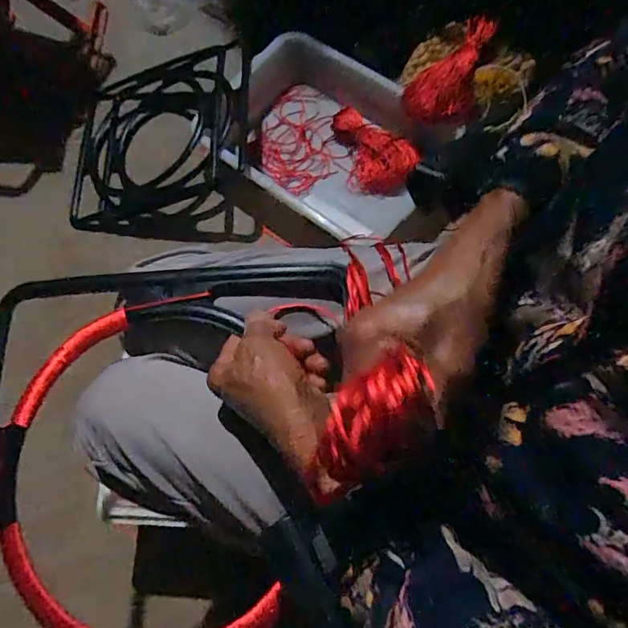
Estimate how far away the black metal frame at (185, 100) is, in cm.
93.3
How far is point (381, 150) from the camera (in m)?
0.878
